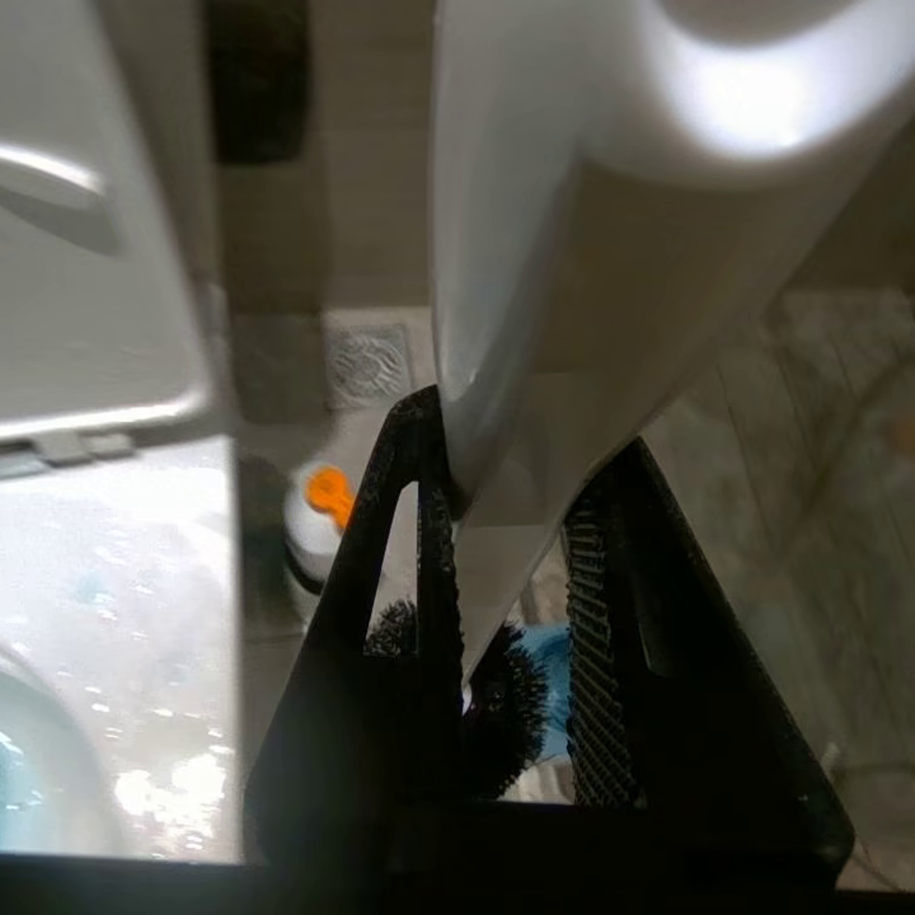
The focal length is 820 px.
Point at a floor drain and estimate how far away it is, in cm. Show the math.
Pixel: (367, 353)
Opposite edges: (327, 369), (408, 363)
Size in pixels = √((408 − 327)² + (369 − 363)²) = 81 px
Physical size ≈ 9.3 cm
Distance = focal length × physical size ÷ size in pixels = 820 × 9.3 ÷ 81 = 94.1 cm
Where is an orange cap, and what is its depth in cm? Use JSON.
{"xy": [328, 497], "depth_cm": 58.5}
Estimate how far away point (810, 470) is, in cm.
95.0
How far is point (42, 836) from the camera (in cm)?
48.4
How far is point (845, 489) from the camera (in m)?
0.959
